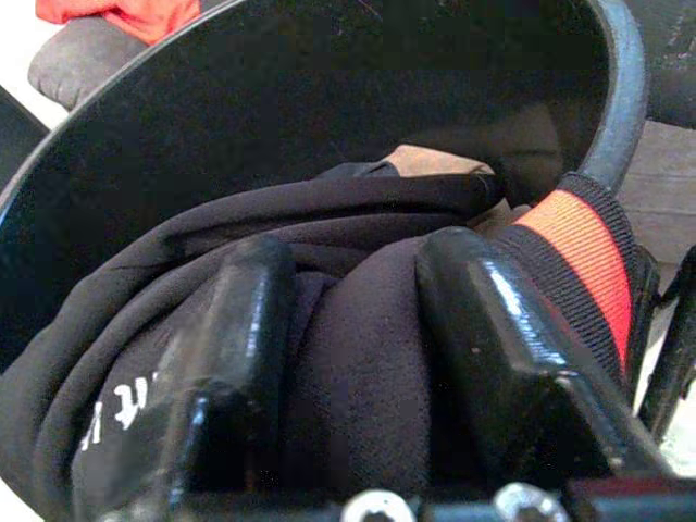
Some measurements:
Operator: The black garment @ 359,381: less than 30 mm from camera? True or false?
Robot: False
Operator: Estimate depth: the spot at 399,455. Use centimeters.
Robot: 6.7 cm
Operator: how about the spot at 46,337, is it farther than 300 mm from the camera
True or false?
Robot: False
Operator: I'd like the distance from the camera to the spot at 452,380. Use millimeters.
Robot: 70 mm
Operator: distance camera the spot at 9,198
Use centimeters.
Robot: 23.3 cm
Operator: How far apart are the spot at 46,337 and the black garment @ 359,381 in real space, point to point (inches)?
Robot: 4.9 in
